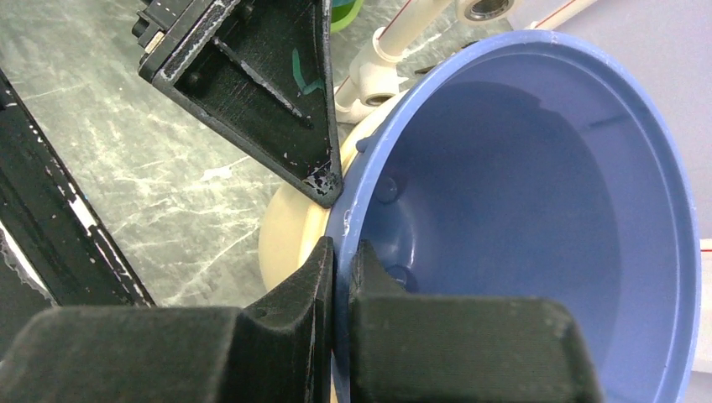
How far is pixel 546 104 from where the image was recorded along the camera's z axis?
0.677 ft

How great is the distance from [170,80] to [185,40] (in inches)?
0.54

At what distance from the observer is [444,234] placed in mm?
265

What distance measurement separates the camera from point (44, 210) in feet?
1.127

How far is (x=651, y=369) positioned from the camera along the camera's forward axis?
221mm

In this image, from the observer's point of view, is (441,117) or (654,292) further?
(654,292)

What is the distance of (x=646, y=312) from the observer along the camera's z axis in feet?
0.754

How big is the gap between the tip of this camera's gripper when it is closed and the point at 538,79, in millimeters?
134

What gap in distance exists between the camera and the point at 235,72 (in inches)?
5.19

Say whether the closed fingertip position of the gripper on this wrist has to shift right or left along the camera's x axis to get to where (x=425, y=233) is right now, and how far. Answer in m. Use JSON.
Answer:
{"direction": "right", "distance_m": 0.051}

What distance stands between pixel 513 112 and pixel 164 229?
35.5 cm

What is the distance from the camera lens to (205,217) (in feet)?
1.326

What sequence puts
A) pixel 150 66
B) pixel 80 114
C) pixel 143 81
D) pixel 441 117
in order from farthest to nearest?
pixel 143 81 → pixel 80 114 → pixel 441 117 → pixel 150 66

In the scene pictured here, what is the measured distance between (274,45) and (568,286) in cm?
23.9

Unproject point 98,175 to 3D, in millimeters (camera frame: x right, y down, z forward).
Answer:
(-269, -25, 368)

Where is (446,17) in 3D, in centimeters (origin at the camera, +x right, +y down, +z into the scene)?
(13.9, -30.3, 60.2)

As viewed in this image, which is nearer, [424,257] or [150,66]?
[150,66]

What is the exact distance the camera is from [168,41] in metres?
0.114

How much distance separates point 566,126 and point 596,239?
0.274 feet

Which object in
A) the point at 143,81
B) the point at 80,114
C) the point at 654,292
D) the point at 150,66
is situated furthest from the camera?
the point at 143,81

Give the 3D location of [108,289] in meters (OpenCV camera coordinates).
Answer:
(-0.251, 0.088, 0.356)

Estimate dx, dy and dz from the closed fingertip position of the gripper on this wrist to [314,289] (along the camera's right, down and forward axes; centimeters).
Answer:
(-0.6, 0.3, -6.0)

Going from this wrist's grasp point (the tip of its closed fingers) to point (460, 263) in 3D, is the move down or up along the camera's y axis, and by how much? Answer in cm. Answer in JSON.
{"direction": "down", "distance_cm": 2.7}

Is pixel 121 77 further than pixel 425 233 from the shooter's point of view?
Yes

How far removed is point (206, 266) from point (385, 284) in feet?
1.166

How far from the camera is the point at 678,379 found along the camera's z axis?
0.695 ft

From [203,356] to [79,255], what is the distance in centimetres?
41.4
